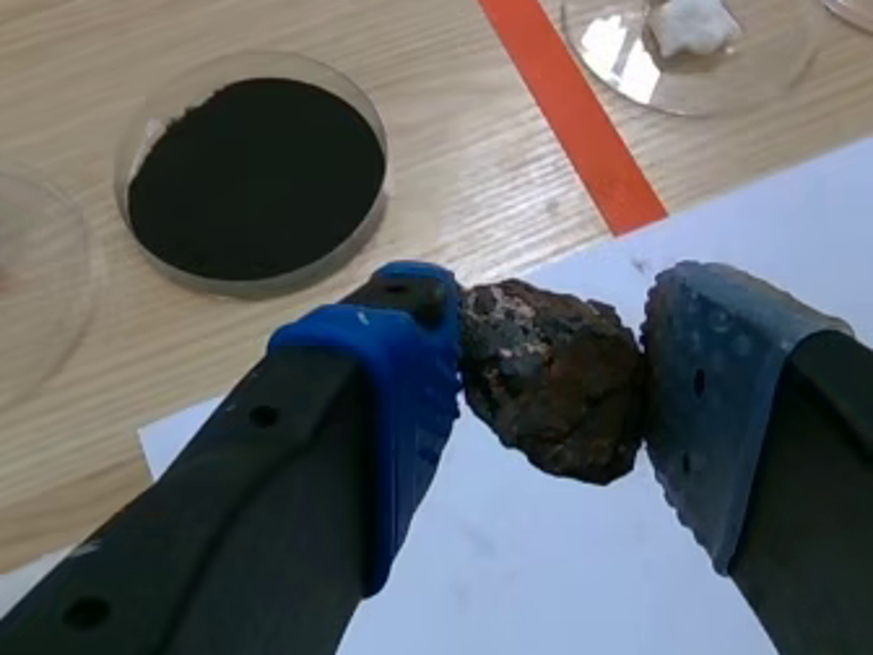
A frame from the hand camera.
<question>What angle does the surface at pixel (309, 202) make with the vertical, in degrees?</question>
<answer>88°</answer>
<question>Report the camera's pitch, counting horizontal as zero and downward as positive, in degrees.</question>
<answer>65°</answer>
